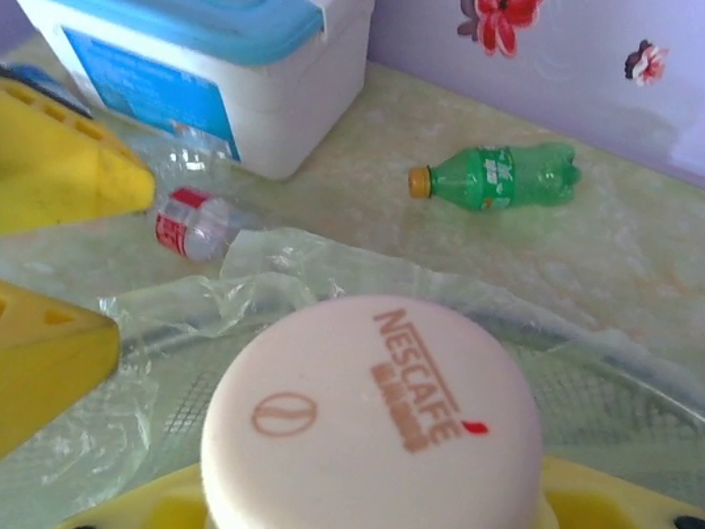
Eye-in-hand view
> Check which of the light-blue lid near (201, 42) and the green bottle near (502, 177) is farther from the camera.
the green bottle
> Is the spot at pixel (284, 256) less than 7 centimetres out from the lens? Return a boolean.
false
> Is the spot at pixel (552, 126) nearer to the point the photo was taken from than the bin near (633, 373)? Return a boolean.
false
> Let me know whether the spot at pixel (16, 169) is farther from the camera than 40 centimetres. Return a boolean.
false
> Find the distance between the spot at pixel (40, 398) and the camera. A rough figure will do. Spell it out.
eleven centimetres
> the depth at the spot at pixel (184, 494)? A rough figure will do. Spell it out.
seven centimetres
